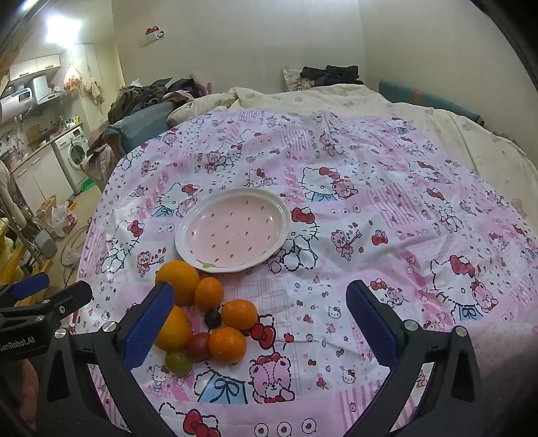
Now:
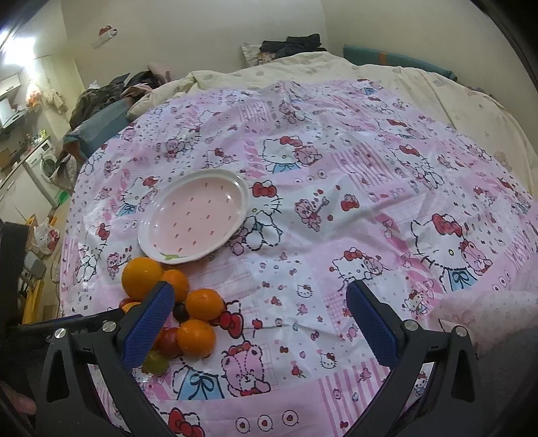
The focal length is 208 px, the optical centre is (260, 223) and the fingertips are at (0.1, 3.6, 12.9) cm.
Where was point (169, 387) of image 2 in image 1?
[189, 389]
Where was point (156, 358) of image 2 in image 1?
[182, 359]
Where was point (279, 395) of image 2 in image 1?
[301, 404]
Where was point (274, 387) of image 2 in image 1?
[298, 397]
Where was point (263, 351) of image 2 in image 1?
[291, 363]
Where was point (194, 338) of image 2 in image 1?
[229, 344]
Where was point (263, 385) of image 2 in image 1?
[288, 393]
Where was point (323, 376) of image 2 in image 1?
[343, 390]
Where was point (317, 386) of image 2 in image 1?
[337, 398]
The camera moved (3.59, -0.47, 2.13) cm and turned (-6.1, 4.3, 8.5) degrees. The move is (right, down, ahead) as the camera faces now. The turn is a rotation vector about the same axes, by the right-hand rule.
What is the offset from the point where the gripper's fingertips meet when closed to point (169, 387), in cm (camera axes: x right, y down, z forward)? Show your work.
Match in image 1: (189, 389)
Lens distortion: too large to triangulate
Depth ~ 15.8 cm
Right of the camera ~ -10.1 cm
Down from the camera ~ 18.0 cm
Offset = (right, down, depth) - fingertips = (-10.1, 18.0, 15.8) - (0.1, 3.6, 12.9) = (-10.2, 14.4, 2.9) cm
Is that point where the fingertips would close? no
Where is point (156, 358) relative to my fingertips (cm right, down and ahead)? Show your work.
Match in image 1: (182, 359)
Lens distortion: too large to triangulate
Depth ~ 17.3 cm
Right of the camera ~ -11.6 cm
Down from the camera ~ 14.9 cm
Offset = (right, down, depth) - fingertips = (-11.6, 14.9, 17.3) - (0.1, 3.6, 12.9) = (-11.7, 11.3, 4.4) cm
Is that point where the fingertips would close? no
